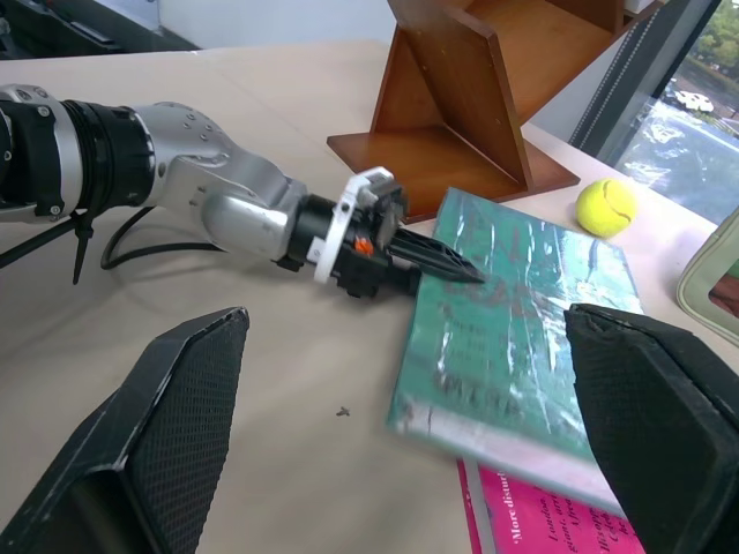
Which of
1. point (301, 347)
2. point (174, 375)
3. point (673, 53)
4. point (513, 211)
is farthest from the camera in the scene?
point (673, 53)

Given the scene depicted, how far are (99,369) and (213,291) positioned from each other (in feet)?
0.28

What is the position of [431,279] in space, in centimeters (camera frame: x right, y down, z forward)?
(4.5, 0.1, 30.7)

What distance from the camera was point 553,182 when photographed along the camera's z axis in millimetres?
531

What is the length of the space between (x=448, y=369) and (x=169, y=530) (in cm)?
20.8

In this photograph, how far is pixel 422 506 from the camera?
0.24m

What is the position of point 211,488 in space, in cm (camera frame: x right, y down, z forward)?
(-2.7, 3.7, 7.9)

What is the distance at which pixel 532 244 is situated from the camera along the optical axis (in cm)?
36.4

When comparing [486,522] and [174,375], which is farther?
[486,522]

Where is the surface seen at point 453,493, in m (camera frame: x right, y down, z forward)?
(0.049, 0.119, 0.247)

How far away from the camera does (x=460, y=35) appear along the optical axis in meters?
0.35

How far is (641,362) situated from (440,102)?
0.51 meters

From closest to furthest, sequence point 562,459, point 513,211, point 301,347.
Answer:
point 562,459
point 301,347
point 513,211

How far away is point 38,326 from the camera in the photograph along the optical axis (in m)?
0.27

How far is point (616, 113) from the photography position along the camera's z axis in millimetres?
816

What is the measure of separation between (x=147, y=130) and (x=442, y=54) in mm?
285

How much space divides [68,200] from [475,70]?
1.067ft

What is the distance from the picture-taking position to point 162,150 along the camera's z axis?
0.823 ft

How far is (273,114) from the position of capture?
0.52 metres

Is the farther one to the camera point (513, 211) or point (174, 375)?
point (513, 211)

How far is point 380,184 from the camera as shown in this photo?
0.31 meters
